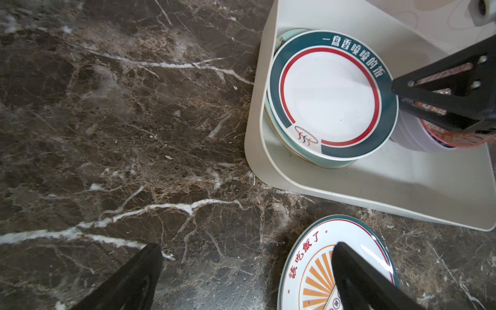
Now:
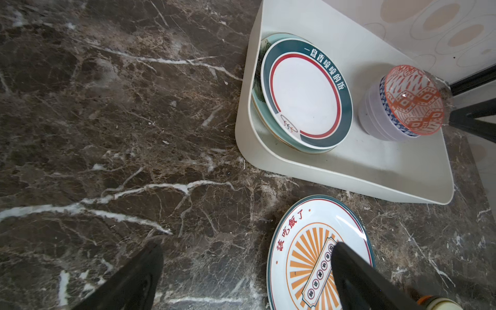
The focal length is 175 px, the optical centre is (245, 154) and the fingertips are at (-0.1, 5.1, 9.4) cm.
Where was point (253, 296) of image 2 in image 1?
out of view
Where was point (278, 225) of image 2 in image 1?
[291, 250]
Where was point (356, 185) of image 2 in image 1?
[379, 203]
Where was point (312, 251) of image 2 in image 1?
[329, 277]
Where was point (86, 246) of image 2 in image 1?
[83, 275]
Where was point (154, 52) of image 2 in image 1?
[156, 56]
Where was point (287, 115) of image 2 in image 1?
[305, 125]
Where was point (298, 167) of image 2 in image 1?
[313, 185]
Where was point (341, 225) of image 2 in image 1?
[361, 249]
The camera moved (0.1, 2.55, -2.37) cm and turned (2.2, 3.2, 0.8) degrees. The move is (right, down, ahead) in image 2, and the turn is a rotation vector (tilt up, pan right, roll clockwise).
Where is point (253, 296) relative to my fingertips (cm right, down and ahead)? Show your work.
In image 1: out of view, so can't triangulate
Depth ≈ 20.8 cm
Right of the camera ≈ 0.9 cm
Down from the camera ≈ 15.8 cm
From the fingertips = (right, down, depth) - fingertips = (0.9, 15.8, 20.8) - (-0.1, 5.1, 9.4) = (1.0, 10.7, 11.4) cm
Between the fingers? no
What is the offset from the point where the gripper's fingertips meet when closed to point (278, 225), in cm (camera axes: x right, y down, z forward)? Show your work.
In image 1: (291, 250)
Lens distortion: small
Without the rotation = (291, 250) rotated by (-2.2, -3.2, -0.8) degrees = (283, 257)
Parallax in y = 257 - 225 = 32 px
Pixels from centre = 257 - 154 = 103 px
Depth = (focal length × move down - pixels from centre × move ahead) / parallax = (175 × 2.55 - 103 × (-2.37)) / 32 = (446.25 - (-244.11)) / 32 = 690.36 / 32 = 21.6 cm
Right of the camera ≈ 4.0 cm
Down from the camera ≈ 8.2 cm
From the fingertips = (right, down, depth) - fingertips = (4.0, 8.2, 21.6) - (-0.1, 5.1, 9.4) = (4.1, 3.1, 12.2) cm
Between the fingers? no
